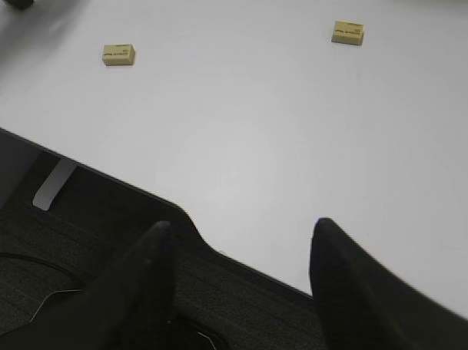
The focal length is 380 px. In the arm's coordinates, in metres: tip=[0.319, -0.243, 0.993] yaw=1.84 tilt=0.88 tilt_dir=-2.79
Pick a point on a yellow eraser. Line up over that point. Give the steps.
Yellow eraser: pixel (347, 32)
Where the gripper would land: (275, 336)
Offset right in the picture ≈ 0.101 m
Offset up in the picture ≈ 0.286 m
Picture right, in the arm's axes = (cos(yaw), sin(yaw)) = (cos(1.84), sin(1.84)) = (-0.266, 0.964)
Picture up, in the arm's axes = (-sin(yaw), cos(yaw)) = (-0.964, -0.266)
Move = offset right · picture right + offset up · picture up = 0.101 · (-0.266, 0.964) + 0.286 · (-0.964, -0.266) = (-0.303, 0.021) m
Target = tip + move = (0.319, -0.243) + (-0.303, 0.021) = (0.016, -0.222) m
Length of the move = √((-0.303)² + 0.021²) = 0.304 m
Lined up before the move (within 0.02 m)? 0.304 ≥ 0.02, so no
